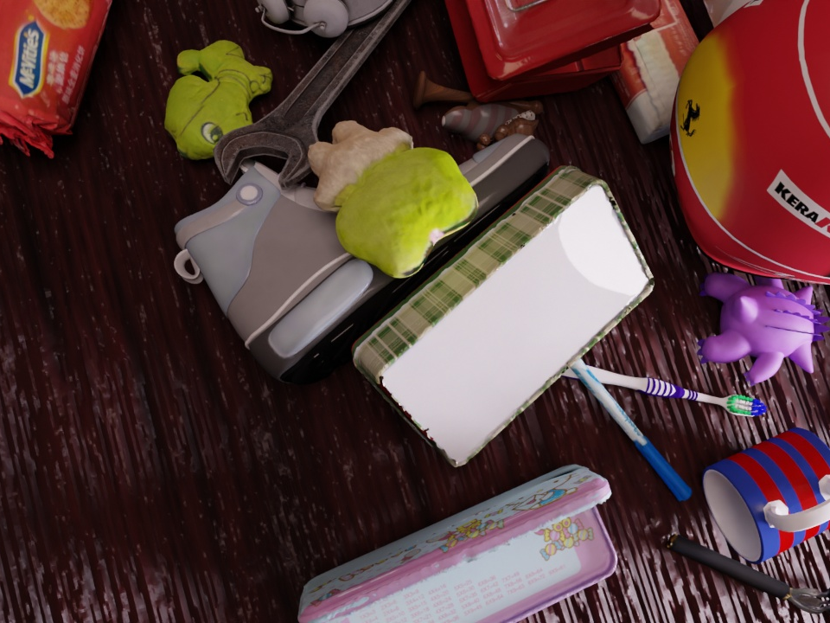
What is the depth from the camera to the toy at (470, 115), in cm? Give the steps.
Edge pixels: (413, 99), (535, 131)
Physical size across the line of sight ≈ 9.8 cm
Apparent size = √((535 - 413)² + (131 - 99)²) = 126 px
Focal length ≈ 790 px
Depth = focal length · physical size / apparent size = 790 · 9.8 / 126 = 61.4 cm
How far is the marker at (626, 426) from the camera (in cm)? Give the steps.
Edge pixels: (573, 363), (688, 498)
Physical size across the line of sight ≈ 13.3 cm
Apparent size = √((688 - 573)² + (498 - 363)²) = 177 px
Depth = focal length · physical size / apparent size = 790 · 13.3 / 177 = 59.4 cm
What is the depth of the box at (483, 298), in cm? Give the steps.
Edge pixels: (394, 408), (618, 206)
Physical size across the line of sight ≈ 21.0 cm
Apparent size = √((618 - 394)² + (408 - 206)²) = 302 px
Depth = focal length · physical size / apparent size = 790 · 21.0 / 302 = 54.9 cm
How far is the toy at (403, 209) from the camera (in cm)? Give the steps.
Edge pixels: (310, 145), (423, 265)
Physical size across the line of sight ≈ 10.5 cm
Apparent size = √((423 - 310)² + (265 - 145)²) = 165 px
Depth = focal length · physical size / apparent size = 790 · 10.5 / 165 = 50.3 cm
